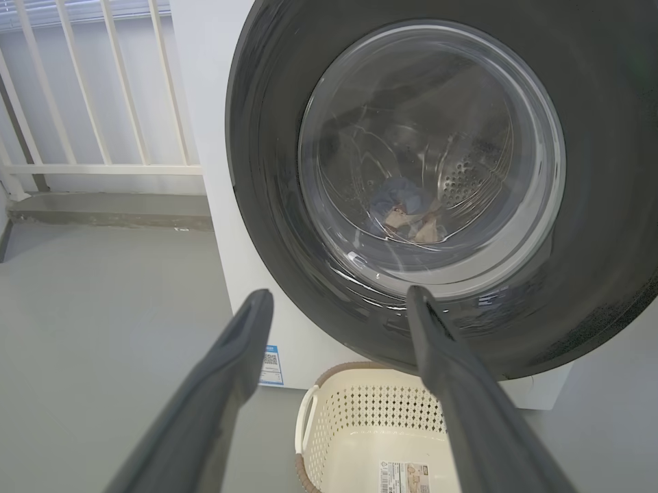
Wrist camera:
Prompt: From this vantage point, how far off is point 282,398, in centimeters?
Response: 64 centimeters

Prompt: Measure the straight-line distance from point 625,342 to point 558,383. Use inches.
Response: 14 inches

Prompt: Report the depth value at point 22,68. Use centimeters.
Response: 108 centimeters

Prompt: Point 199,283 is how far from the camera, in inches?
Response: 38 inches

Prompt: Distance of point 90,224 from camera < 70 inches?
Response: yes

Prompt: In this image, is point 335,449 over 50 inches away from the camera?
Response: no

